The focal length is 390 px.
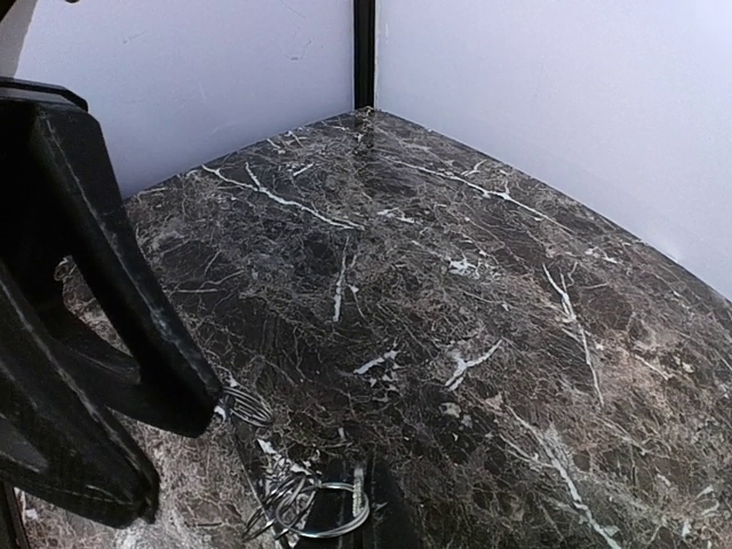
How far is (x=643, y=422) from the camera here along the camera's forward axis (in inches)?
9.85

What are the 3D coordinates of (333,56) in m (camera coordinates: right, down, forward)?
(-0.041, -0.413, 0.660)

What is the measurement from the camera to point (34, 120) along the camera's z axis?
0.06 m

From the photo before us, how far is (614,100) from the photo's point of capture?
0.40 meters

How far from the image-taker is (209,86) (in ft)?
1.76

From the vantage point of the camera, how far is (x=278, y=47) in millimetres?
577

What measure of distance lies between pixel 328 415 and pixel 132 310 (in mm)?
228

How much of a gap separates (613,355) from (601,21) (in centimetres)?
40.6

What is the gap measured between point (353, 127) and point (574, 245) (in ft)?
1.33

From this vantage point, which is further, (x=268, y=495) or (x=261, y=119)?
(x=261, y=119)

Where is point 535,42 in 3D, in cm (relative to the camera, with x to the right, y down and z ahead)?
(25.3, -32.6, 44.3)

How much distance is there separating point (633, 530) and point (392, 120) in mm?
671

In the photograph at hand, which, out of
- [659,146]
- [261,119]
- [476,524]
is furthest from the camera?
[261,119]

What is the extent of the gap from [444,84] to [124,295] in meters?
0.66

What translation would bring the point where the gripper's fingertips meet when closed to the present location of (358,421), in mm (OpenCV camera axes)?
(2, 52, 175)

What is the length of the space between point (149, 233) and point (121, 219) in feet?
1.34

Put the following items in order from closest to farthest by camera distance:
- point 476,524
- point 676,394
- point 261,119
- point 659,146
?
point 476,524, point 676,394, point 659,146, point 261,119

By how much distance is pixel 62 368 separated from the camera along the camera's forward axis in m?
0.04

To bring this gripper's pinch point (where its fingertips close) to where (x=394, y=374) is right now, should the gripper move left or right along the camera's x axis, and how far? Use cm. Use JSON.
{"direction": "right", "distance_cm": 3.0}

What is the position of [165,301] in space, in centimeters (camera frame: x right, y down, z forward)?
(-3.7, 0.5, 7.1)

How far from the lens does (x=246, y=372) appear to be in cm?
29.7

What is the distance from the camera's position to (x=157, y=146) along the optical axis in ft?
1.73

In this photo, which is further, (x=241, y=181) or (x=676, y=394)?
(x=241, y=181)

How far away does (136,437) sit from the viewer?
0.815 feet

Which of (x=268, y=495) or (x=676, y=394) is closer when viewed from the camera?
(x=268, y=495)

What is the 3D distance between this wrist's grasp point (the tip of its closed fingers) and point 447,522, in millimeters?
171

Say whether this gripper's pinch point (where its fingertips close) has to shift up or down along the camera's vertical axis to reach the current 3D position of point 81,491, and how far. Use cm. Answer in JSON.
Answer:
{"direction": "up", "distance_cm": 2.1}
